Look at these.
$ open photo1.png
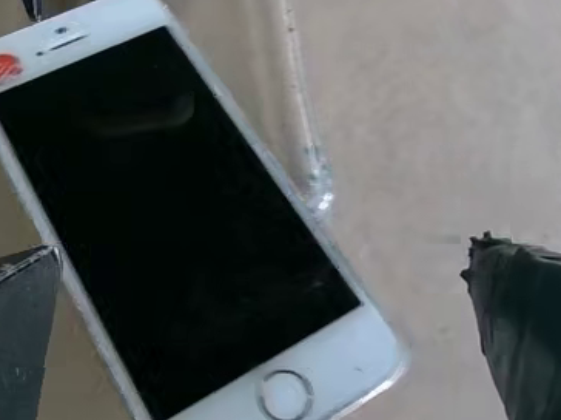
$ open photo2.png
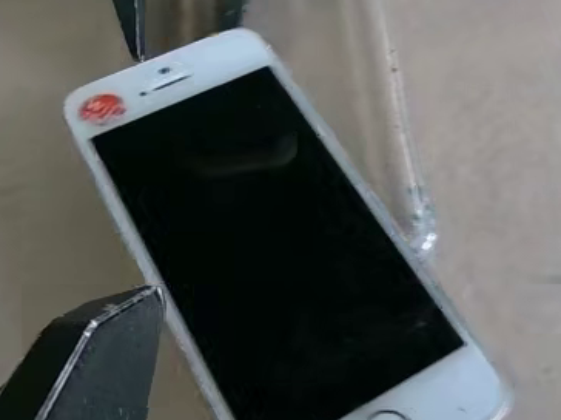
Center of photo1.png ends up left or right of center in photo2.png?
Right.
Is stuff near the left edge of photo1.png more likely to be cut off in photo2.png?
No.
